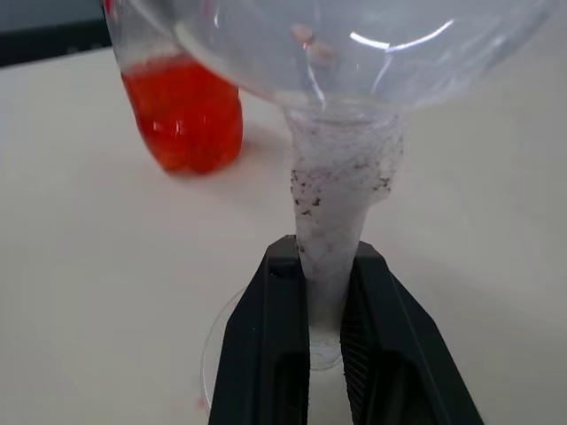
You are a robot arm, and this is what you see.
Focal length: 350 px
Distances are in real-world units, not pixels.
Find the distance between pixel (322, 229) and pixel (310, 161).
~1.3 cm.

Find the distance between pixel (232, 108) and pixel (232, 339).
~19.6 cm.

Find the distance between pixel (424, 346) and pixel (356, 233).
~2.3 cm.

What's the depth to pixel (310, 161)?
~5.8 cm.

